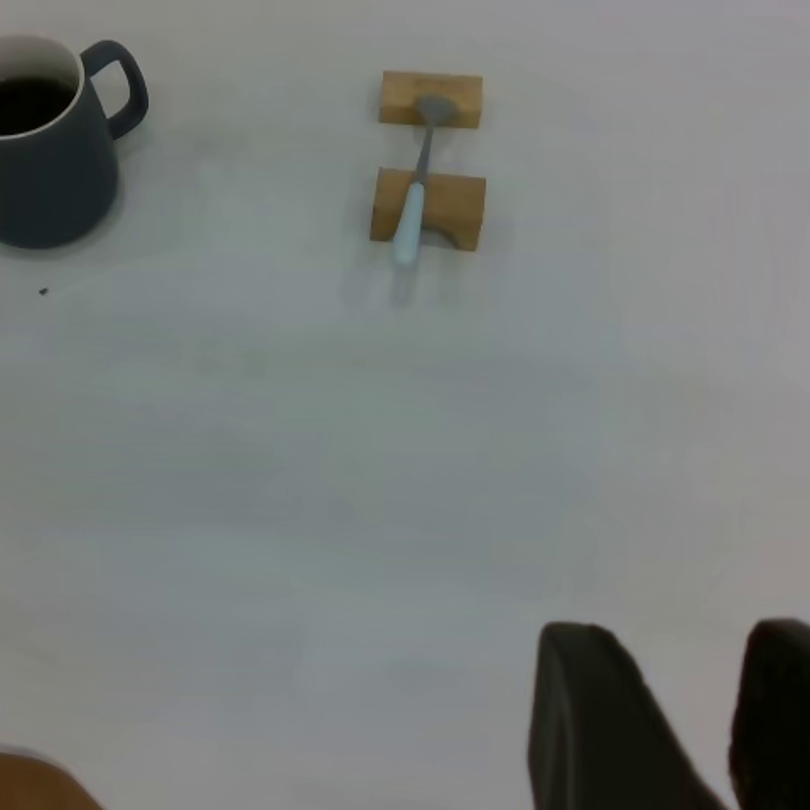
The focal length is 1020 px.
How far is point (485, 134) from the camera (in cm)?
63.6
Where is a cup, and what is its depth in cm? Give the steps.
Location: (31, 169)
Edge pixels: (40, 37), (40, 248)
Apparent size = 248 − 37 = 211 px
Physical size ≈ 11.3 cm
Depth = focal length × physical size / apparent size = 1020 × 11.3 / 211 = 54.6 cm
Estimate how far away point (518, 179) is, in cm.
61.8
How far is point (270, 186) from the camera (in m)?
0.617
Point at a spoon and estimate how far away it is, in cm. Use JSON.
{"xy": [414, 203], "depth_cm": 55.6}
